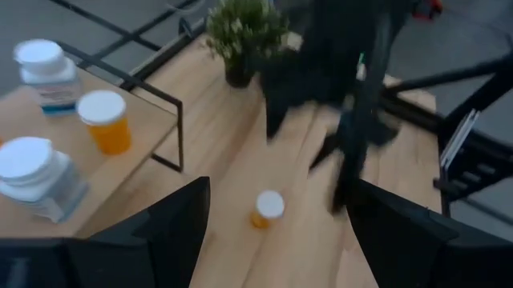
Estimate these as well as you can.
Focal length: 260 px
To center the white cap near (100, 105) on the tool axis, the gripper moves 6.9 in to the left and 0.2 in up.
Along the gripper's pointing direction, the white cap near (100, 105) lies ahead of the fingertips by 6.7 in.
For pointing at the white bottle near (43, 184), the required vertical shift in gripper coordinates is down.
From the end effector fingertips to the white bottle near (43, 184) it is 8.4 in.
